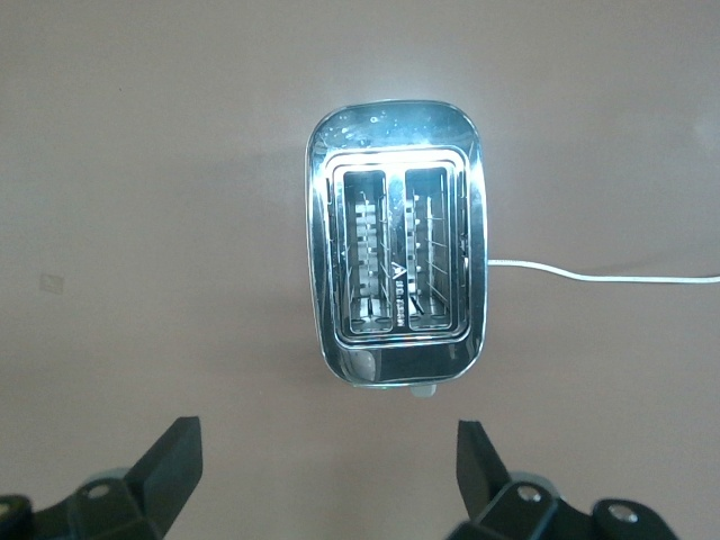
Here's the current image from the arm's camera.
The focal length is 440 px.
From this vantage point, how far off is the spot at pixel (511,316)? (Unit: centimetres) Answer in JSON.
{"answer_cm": 56.6}
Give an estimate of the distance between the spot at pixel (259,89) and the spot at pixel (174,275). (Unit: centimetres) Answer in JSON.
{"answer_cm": 25.5}
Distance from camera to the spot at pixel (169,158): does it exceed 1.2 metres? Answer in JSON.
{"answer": false}
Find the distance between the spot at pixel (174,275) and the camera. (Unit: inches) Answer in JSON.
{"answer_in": 21.9}
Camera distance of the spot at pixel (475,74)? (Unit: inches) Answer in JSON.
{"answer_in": 20.7}
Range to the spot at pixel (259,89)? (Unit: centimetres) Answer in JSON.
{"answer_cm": 52.6}
